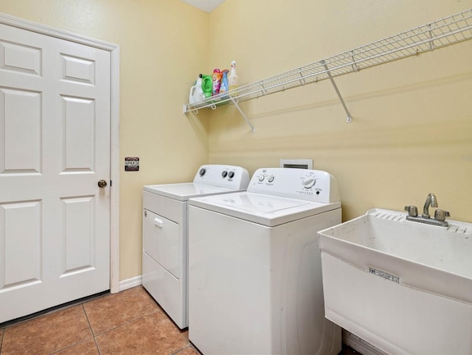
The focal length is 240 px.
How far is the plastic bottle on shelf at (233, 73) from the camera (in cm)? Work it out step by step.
Edge pixels: (233, 60), (233, 89)
Actual span ≈ 23.6 cm
Apparent span = 89 - 60 = 29 px
Distance from the camera = focal length * actual span / apparent span = 240 * 23.6 / 29 = 195.3 cm
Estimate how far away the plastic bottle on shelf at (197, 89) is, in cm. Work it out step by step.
Edge pixels: (199, 74), (202, 101)
Actual span ≈ 25.4 cm
Apparent span = sqrt((202 - 199)^2 + (101 - 74)^2) = 27 px
Distance from the camera = focal length * actual span / apparent span = 240 * 25.4 / 27 = 225.8 cm
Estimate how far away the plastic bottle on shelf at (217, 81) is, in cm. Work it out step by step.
Edge pixels: (217, 68), (217, 94)
Actual span ≈ 22.1 cm
Apparent span = 94 - 68 = 26 px
Distance from the camera = focal length * actual span / apparent span = 240 * 22.1 / 26 = 204.0 cm
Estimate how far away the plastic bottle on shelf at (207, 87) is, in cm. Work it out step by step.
Edge pixels: (207, 74), (207, 97)
Actual span ≈ 20.4 cm
Apparent span = 97 - 74 = 23 px
Distance from the camera = focal length * actual span / apparent span = 240 * 20.4 / 23 = 212.9 cm
